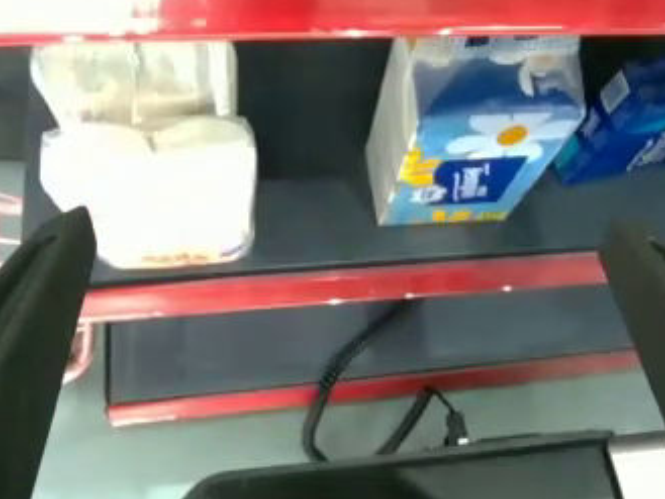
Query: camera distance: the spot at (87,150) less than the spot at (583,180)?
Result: yes
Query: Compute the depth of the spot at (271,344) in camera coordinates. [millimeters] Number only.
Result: 1015
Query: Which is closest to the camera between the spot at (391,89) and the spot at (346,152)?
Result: spot at (391,89)
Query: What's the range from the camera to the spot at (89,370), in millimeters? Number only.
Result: 1082
